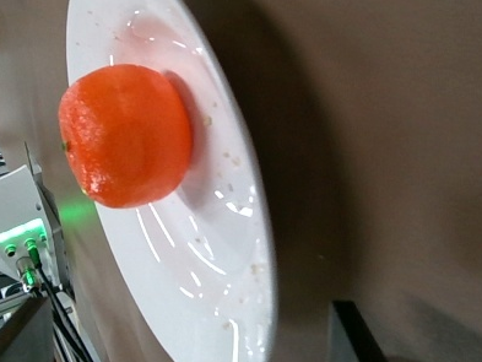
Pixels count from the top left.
From the fingertips, the distance to the orange seen at (123, 117) comes to 4 inches.
